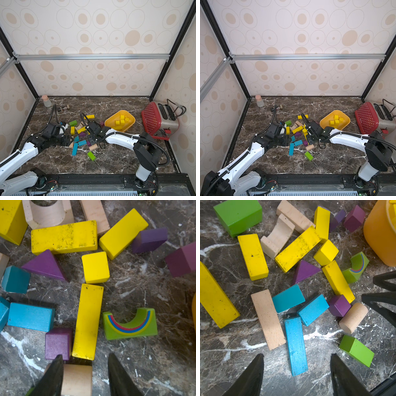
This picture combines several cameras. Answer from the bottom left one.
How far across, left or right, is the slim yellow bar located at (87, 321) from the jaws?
0.2 cm to the right

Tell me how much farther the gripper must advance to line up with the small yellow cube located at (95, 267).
about 6.9 cm

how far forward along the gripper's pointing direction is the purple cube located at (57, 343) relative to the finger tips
about 3.1 cm

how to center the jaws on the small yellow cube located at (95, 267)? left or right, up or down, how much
1.1 cm to the right, 5.9 cm up

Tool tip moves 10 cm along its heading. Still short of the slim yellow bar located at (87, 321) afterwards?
no

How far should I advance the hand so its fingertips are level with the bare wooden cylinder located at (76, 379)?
about 1.3 cm

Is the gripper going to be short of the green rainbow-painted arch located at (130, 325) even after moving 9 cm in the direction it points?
no

